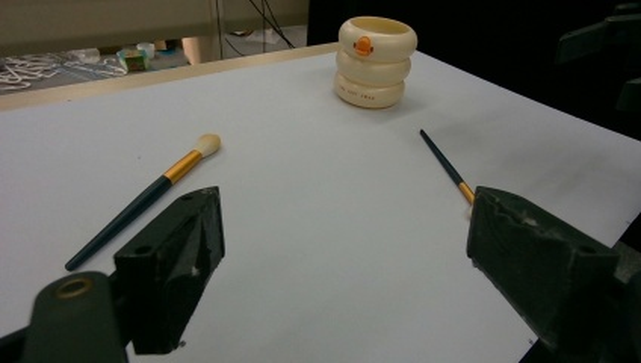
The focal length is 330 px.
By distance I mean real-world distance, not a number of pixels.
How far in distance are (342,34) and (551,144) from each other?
0.311 metres

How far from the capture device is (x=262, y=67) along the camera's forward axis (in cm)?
53.5

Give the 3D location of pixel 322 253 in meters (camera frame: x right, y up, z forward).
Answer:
(0.002, -0.057, 0.261)

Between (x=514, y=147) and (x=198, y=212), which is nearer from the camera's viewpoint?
(x=198, y=212)

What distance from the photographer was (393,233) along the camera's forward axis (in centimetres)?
28.4

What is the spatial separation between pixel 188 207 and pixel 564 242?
0.085m

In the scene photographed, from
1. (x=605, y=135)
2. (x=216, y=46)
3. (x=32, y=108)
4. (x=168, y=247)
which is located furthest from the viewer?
(x=216, y=46)

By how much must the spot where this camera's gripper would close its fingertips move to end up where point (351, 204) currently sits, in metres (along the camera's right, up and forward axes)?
(0.019, -0.014, 0.193)

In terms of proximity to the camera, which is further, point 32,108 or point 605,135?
point 605,135

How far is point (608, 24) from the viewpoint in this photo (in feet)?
0.907

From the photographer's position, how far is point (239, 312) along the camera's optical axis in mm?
219

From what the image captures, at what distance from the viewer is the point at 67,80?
5.887ft

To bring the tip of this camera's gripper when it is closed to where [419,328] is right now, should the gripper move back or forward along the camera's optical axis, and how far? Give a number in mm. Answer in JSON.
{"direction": "forward", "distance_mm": 108}

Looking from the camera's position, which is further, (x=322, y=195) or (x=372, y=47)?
(x=372, y=47)

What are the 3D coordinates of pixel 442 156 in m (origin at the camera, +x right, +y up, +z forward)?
(0.139, 0.029, 0.374)

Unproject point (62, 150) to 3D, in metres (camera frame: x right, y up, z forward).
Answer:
(-0.261, 0.032, 0.329)

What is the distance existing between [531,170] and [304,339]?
0.329 meters

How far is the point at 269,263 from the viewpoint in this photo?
0.819 ft

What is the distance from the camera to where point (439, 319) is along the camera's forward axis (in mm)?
227

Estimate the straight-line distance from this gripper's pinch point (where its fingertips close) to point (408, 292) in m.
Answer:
0.159

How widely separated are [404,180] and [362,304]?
15.3cm

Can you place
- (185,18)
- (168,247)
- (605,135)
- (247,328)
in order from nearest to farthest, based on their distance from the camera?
1. (168,247)
2. (247,328)
3. (605,135)
4. (185,18)

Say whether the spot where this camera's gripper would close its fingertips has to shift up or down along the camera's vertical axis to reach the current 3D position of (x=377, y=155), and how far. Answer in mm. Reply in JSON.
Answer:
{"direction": "up", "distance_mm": 38}

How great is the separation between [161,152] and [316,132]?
0.174 meters

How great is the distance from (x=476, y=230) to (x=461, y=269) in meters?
0.194

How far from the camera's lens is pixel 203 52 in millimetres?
1859

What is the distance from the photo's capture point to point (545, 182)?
36.4cm
